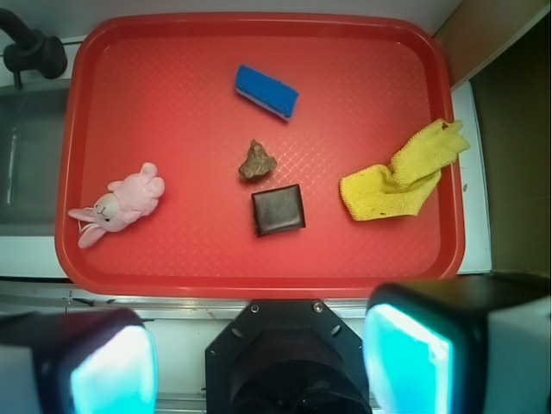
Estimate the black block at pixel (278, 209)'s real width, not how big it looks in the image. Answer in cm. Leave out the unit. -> 5.0
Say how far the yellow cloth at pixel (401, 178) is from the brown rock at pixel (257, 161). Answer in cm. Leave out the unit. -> 15.3
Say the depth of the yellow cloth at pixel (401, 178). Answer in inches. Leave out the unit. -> 11.7
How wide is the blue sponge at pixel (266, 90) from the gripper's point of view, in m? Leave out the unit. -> 0.033
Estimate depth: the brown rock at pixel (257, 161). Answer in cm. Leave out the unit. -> 29.5
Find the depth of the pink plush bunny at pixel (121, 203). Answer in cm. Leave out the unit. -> 28.0
